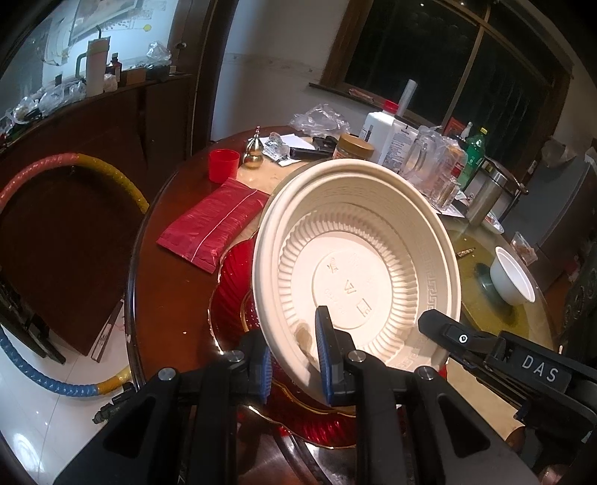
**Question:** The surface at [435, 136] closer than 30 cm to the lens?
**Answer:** No.

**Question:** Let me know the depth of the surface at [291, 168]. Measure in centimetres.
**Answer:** The surface at [291, 168] sits about 45.5 cm away.

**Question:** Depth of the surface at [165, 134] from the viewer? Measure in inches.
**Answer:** Maybe 38.6 in.

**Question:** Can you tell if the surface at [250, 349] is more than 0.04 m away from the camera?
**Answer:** Yes.

